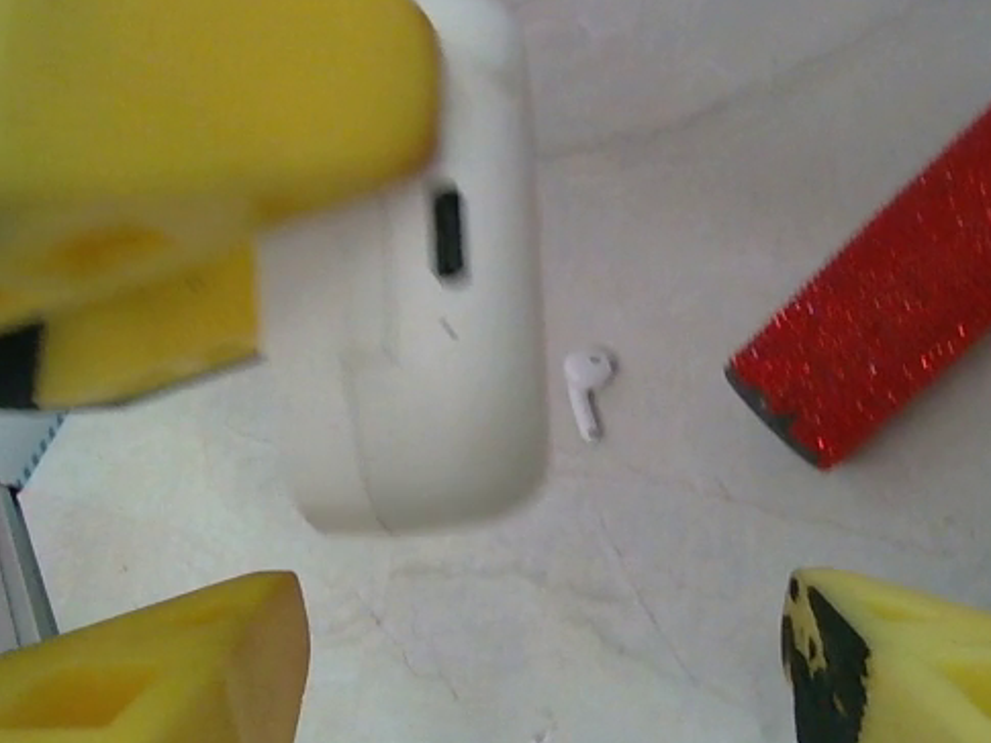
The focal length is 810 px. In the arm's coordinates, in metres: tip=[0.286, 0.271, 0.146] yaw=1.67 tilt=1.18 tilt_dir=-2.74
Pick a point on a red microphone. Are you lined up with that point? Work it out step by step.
Red microphone: pixel (989, 207)
Going straight down, the gripper lands at: (542, 613)
Error right in the image ≈ 0.059 m
Error up in the image ≈ 0.102 m
Image right, in the arm's axes = (cos(yaw), sin(yaw)) = (cos(1.67), sin(1.67)) = (-0.099, 0.995)
Image up, in the arm's axes = (-sin(yaw), cos(yaw)) = (-0.995, -0.099)
Move = error right × image right + error up × image up = 0.059 × (-0.099, 0.995) + 0.102 × (-0.995, -0.099) = (-0.107, 0.049) m
Target = tip + move = (0.286, 0.271) + (-0.107, 0.049) = (0.179, 0.320) m
Length of the move = √((-0.107)² + 0.049²) = 0.118 m
Lined up (within 0.02 m)? 0.118 ≥ 0.02, so no
